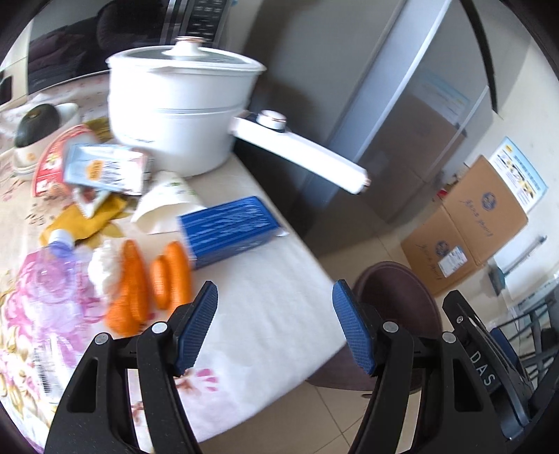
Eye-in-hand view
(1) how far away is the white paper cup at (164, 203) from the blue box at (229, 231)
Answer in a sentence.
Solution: Between the blue box at (229, 231) and the white paper cup at (164, 203), the distance is 8.2 cm.
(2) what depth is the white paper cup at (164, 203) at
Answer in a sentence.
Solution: The depth of the white paper cup at (164, 203) is 21.8 cm.
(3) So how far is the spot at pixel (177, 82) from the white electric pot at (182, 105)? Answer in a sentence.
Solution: The spot at pixel (177, 82) and the white electric pot at (182, 105) are 3.1 cm apart.
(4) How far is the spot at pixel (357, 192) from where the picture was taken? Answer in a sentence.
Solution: Along the camera's viewing axis, the spot at pixel (357, 192) is 29.6 cm out.
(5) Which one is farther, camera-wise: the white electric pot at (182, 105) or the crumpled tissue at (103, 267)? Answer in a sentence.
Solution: Between the white electric pot at (182, 105) and the crumpled tissue at (103, 267), the one lying at greater depth is the white electric pot.
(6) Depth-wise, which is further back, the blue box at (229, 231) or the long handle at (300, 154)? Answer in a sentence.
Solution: In this photo, of the blue box at (229, 231) and the long handle at (300, 154), the more distant one is the long handle.
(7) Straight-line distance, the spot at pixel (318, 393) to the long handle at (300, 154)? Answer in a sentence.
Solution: The spot at pixel (318, 393) and the long handle at (300, 154) are 55.9 cm apart.
